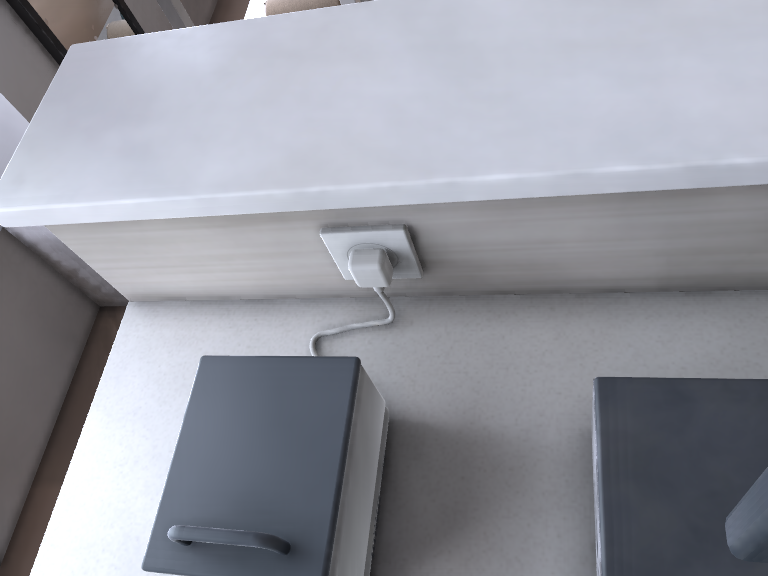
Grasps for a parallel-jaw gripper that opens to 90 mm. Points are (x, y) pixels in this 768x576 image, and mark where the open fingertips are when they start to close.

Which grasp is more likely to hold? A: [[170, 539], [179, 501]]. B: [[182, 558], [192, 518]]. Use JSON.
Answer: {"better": "B", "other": "slips"}

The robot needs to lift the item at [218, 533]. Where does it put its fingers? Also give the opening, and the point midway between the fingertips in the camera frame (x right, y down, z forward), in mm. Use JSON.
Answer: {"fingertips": [[228, 565], [238, 519]], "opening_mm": 32, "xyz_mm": [-111, 186, 485]}

